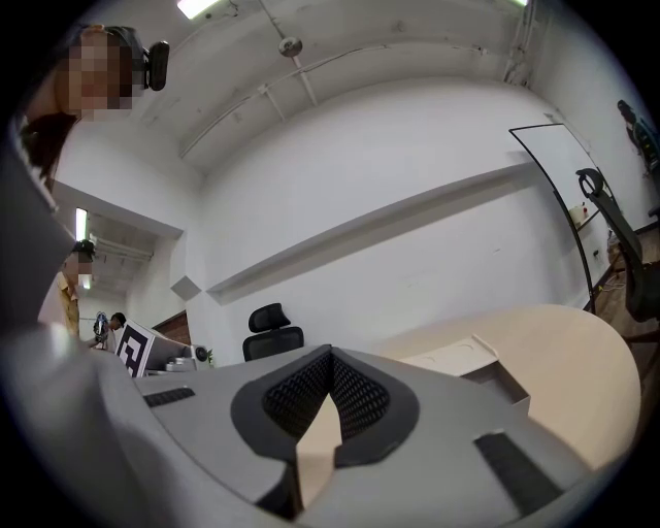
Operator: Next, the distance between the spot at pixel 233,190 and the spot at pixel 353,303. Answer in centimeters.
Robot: About 148.0cm apart.
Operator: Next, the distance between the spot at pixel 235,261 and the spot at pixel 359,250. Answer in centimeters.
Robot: About 92.2cm apart.
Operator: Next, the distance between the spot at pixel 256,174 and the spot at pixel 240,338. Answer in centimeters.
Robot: About 144.3cm apart.
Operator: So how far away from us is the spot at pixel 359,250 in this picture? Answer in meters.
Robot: Estimated at 0.984m.
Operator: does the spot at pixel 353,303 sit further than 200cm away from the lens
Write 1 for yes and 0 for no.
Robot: 0
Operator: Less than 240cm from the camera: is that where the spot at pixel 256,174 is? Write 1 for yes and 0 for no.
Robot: 1
